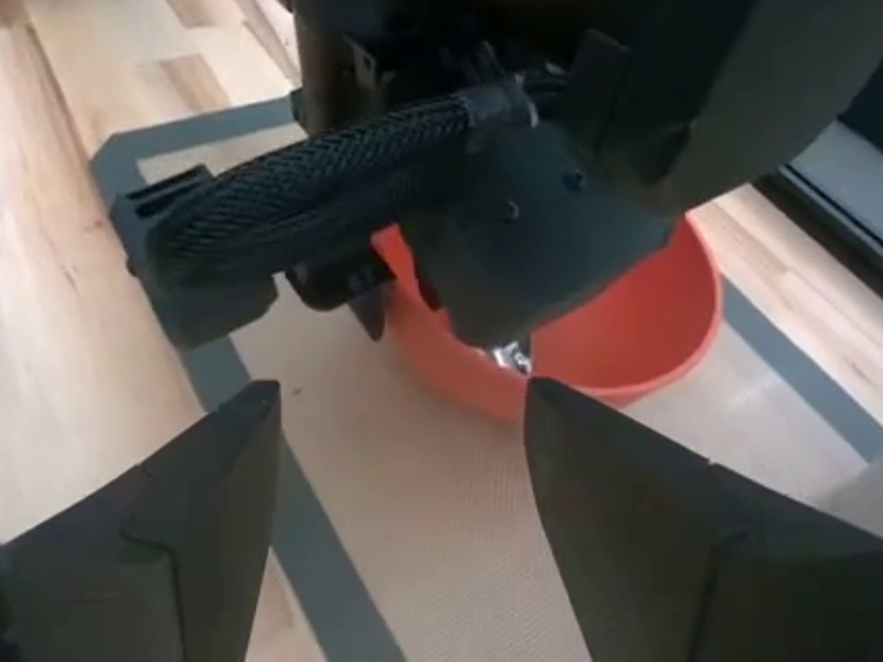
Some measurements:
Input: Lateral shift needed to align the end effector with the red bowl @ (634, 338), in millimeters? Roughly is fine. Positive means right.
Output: +124
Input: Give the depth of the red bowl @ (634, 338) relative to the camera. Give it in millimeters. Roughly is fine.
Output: 318
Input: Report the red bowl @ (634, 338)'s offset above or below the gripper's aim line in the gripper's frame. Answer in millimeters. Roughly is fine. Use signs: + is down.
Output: +76
